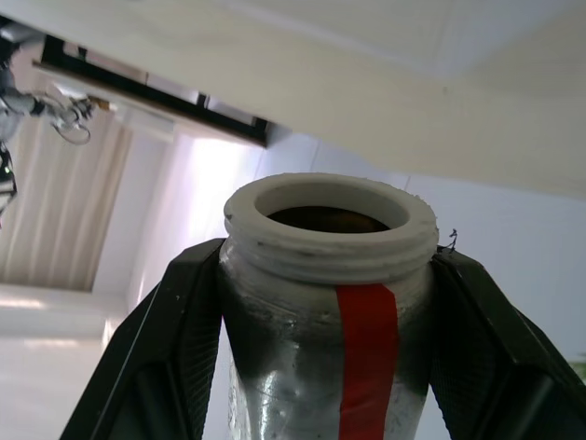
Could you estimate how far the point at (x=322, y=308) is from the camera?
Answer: The range from the camera to the point at (x=322, y=308) is 0.063 m.
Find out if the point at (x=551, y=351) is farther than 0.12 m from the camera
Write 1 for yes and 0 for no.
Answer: 0
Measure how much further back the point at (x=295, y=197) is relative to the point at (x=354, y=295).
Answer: From the camera, the point at (x=295, y=197) is more distant than the point at (x=354, y=295) by 0.021 m.
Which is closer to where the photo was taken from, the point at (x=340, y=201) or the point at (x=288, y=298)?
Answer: Between the point at (x=288, y=298) and the point at (x=340, y=201), the nearer to the camera turns out to be the point at (x=288, y=298).
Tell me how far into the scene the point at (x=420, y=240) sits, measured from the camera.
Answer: Measured from the camera, the point at (x=420, y=240) is 0.067 m away.
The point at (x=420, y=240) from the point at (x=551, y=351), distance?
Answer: From the point at (x=420, y=240) to the point at (x=551, y=351) it is 0.028 m.
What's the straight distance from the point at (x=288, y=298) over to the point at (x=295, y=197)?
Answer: Measured point to point, the point at (x=288, y=298) and the point at (x=295, y=197) are 0.028 m apart.
